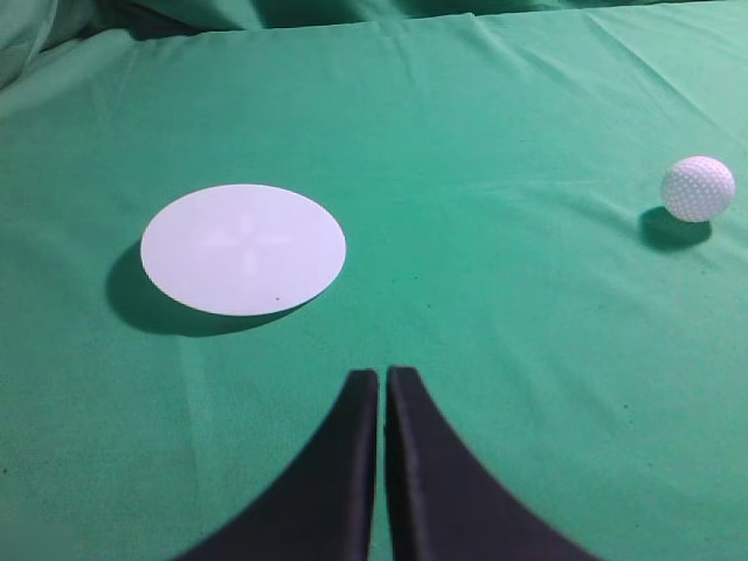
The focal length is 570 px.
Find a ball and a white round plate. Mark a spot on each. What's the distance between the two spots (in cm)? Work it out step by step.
Ball: at (698, 189), depth ≈ 33.6 cm
White round plate: at (242, 249), depth ≈ 34.5 cm
Offset in the image plane ≈ 26.9 cm
Depth offset = 34.5 − 33.6 = 0.9 cm
Straight-line distance = √(offset in the image plane² + depth offset²) = √(26.9² + 0.9²) = 26.9 cm
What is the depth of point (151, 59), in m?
0.601
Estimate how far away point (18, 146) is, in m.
0.458
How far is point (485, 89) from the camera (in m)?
0.526
